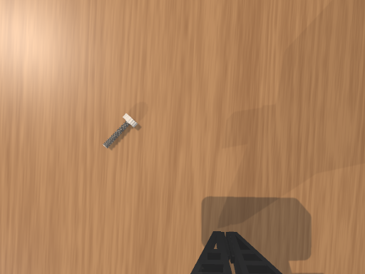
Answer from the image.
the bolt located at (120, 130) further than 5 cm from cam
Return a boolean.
true
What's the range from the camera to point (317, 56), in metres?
roughly 0.139 m
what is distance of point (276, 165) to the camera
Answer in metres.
roughly 0.137 m
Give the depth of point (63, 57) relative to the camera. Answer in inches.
roughly 4.5 in
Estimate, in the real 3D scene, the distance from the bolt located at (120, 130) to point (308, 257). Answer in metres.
roughly 0.125 m
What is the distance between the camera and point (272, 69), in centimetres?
roughly 13.4 cm
